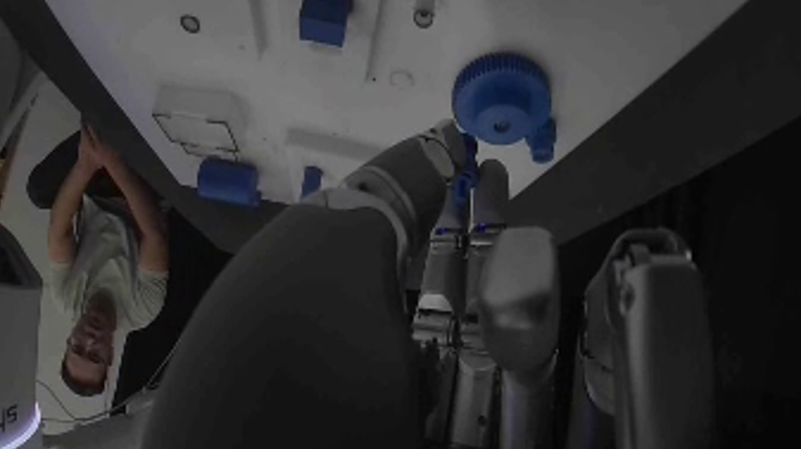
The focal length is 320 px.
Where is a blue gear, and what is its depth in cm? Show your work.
Position in the image: (500, 100)
Opposite edges: (501, 53), (501, 143)
Apparent size = 143 - 53 = 90 px
Actual size ~ 4.4 cm
Distance = focal length * actual size / apparent size = 320 * 4.4 / 90 = 15.6 cm
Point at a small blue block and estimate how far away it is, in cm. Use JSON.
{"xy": [322, 10], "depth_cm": 12.5}
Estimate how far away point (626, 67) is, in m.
0.133
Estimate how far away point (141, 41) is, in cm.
15.1
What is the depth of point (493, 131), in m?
0.177
